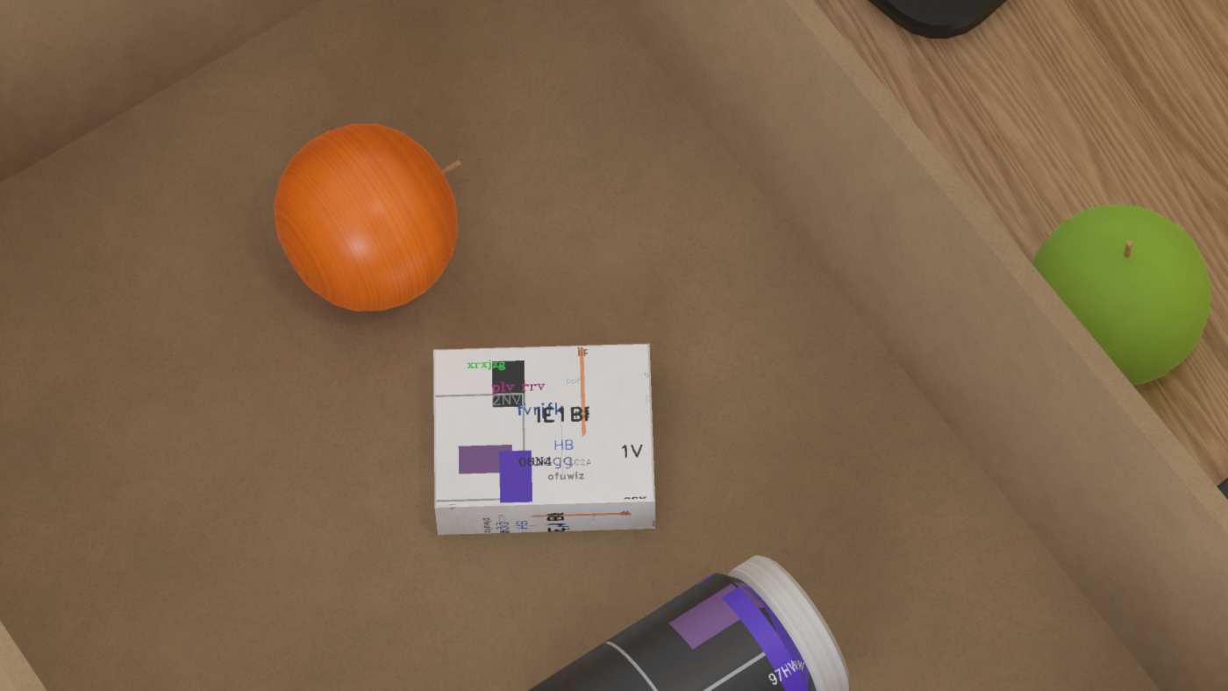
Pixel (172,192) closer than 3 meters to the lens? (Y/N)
Y.
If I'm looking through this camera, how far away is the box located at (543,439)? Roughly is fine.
1.6 meters.
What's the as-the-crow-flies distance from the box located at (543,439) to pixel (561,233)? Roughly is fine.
0.1 meters.
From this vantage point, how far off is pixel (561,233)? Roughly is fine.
1.7 meters.
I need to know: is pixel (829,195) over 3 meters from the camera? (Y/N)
N.
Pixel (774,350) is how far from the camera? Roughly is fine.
1.7 meters.
